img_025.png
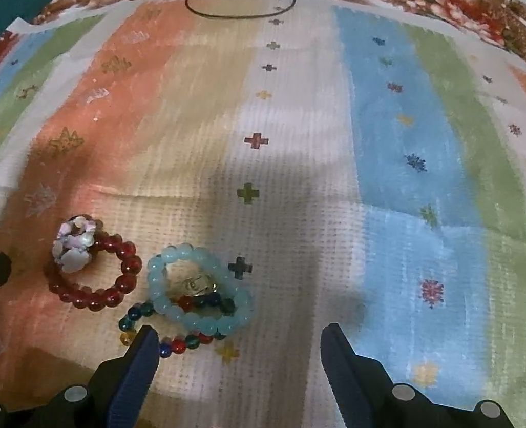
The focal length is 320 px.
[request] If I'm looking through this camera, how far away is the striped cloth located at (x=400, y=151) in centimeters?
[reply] 25.8
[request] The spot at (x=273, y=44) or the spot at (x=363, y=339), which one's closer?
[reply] spot at (x=363, y=339)
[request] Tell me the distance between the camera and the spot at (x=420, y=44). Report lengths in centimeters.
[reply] 38.1
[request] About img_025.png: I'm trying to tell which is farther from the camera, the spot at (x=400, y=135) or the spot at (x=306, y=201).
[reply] spot at (x=400, y=135)
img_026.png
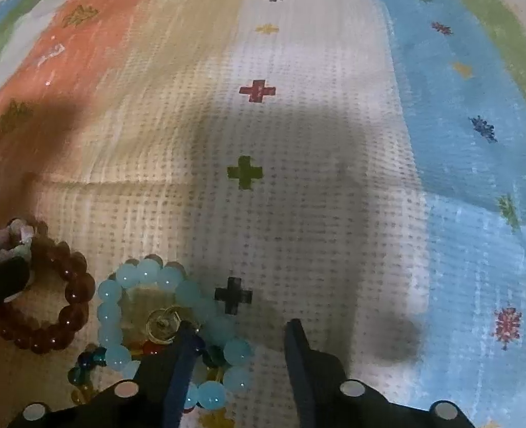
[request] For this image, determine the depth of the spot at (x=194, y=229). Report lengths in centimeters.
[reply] 13.9
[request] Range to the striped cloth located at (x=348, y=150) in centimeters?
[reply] 14.8
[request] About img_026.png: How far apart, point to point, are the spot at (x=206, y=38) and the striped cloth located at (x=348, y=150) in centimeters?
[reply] 12.6
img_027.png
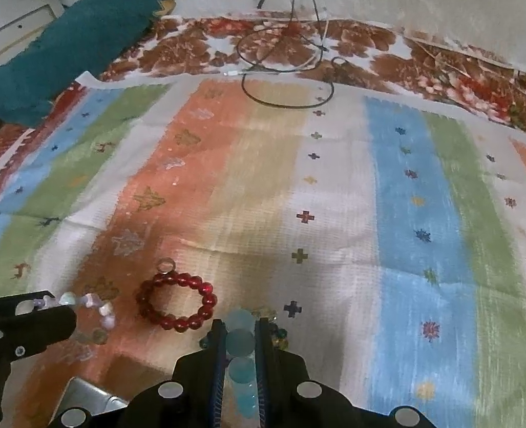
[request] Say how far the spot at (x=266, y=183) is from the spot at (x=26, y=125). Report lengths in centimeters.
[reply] 58.8
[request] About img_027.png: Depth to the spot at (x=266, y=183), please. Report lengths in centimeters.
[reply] 38.8
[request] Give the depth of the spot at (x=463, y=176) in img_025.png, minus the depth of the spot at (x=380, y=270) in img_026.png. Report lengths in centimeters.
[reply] 12.4
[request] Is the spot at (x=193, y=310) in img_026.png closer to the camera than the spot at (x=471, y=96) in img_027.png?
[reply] yes
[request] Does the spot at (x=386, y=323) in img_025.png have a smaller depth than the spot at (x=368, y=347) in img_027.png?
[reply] yes
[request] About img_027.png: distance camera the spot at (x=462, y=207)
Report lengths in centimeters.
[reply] 36.4
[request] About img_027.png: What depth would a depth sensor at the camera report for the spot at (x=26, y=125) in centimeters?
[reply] 55.1
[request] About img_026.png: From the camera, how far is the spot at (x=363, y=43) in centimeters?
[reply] 18.4
